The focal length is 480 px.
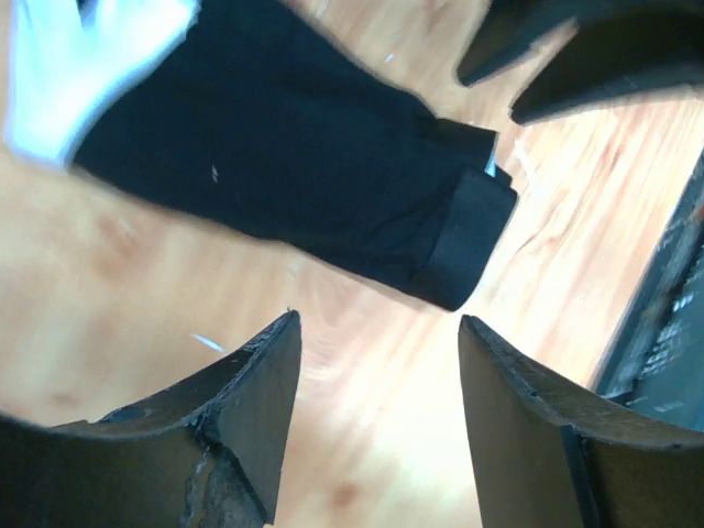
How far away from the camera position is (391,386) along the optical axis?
9.91 inches

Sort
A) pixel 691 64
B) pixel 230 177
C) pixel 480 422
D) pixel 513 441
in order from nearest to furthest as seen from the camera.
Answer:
pixel 513 441, pixel 480 422, pixel 691 64, pixel 230 177

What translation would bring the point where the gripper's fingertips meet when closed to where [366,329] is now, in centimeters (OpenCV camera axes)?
(-0.1, 1.5, 9.9)

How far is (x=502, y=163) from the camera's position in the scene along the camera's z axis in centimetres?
26.2

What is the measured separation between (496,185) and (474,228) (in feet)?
0.076

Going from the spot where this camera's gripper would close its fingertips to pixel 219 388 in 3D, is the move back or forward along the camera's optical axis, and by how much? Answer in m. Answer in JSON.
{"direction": "back", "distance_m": 0.060}

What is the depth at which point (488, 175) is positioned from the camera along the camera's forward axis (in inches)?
8.77

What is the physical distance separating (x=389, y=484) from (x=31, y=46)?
10.33 inches

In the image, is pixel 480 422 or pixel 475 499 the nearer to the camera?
pixel 480 422

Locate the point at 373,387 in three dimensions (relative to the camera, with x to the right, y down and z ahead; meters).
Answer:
(0.012, 0.065, 0.249)

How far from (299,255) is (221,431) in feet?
0.546

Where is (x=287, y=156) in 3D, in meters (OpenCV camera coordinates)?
(-0.027, -0.045, 0.204)

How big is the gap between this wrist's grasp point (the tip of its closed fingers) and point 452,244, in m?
0.085

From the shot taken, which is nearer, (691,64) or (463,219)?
(691,64)

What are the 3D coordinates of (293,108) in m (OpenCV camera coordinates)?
(-0.024, -0.065, 0.203)

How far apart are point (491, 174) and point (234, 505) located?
18.7cm

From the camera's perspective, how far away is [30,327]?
215 mm

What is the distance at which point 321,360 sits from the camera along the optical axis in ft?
0.797

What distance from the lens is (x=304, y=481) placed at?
0.797ft

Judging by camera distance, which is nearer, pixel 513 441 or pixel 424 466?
pixel 513 441

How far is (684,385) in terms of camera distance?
296mm

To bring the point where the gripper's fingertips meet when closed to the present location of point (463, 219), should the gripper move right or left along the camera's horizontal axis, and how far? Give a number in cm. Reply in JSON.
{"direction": "right", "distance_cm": 4.3}

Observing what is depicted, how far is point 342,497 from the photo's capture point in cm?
24.7

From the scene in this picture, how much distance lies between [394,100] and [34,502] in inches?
8.44

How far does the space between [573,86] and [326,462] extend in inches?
8.40

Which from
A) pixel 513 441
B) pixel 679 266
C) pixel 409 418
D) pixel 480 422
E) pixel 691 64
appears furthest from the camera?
pixel 679 266

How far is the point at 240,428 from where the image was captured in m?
0.086
